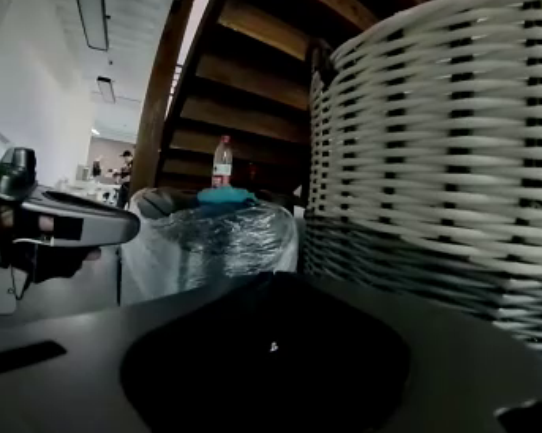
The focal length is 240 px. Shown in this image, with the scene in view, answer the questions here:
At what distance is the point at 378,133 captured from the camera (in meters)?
0.135

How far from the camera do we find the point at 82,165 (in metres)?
4.461

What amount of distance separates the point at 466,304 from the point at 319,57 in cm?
20.3

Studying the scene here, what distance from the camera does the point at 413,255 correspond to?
133mm

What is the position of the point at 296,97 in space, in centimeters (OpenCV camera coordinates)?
(15.2, -70.2, 128.3)

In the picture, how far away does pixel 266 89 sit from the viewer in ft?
3.852

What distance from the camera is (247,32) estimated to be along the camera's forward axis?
0.815m

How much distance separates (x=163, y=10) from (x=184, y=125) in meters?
1.422

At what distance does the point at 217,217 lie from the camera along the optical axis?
2.180ft

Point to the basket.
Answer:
[509,160]

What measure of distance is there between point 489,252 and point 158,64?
175.4cm

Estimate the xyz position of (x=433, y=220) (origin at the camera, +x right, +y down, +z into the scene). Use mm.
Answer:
(89, 6, 118)

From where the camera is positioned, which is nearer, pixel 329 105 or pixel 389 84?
pixel 389 84

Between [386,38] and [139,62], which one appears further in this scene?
[139,62]

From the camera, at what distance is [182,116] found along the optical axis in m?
1.179

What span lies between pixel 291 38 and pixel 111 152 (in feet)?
18.395

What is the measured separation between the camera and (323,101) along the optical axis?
18.6cm

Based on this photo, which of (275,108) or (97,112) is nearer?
(275,108)
